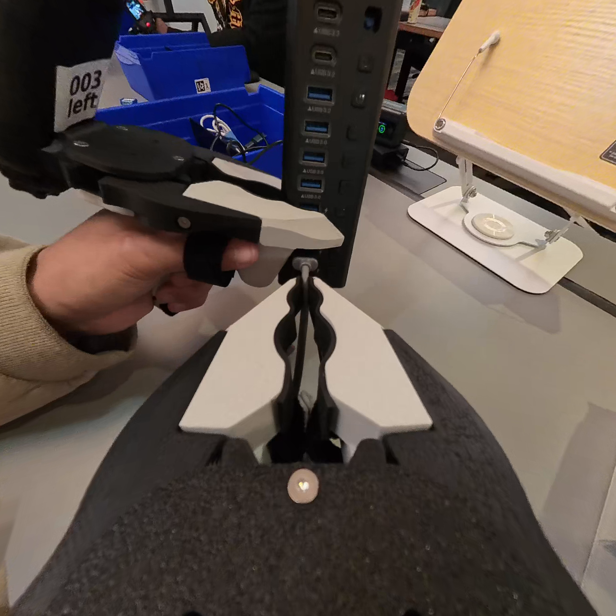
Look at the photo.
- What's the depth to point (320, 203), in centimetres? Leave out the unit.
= 15.9
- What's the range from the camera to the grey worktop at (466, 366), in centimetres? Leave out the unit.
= 26.5
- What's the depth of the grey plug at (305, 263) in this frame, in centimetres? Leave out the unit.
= 16.9
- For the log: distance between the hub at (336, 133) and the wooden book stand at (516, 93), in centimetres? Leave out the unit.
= 27.4
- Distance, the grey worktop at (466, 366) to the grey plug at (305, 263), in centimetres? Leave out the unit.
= 21.1
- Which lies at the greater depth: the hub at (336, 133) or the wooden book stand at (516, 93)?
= wooden book stand
